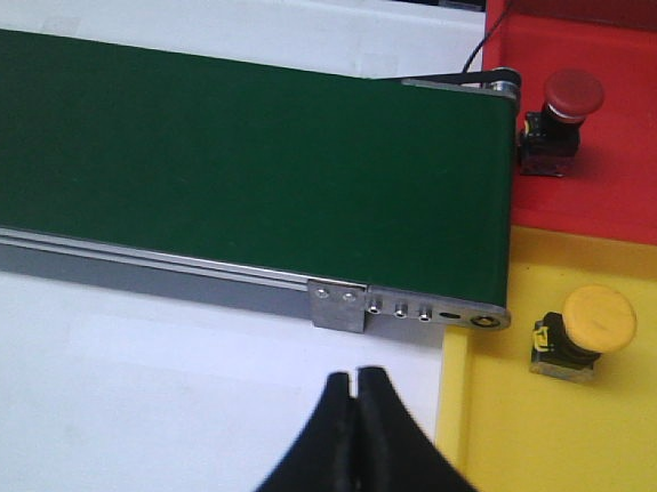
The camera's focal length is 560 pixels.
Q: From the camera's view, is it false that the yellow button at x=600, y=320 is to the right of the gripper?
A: no
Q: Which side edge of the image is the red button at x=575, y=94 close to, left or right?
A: right
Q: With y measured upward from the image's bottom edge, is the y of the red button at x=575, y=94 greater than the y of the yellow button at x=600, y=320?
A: yes
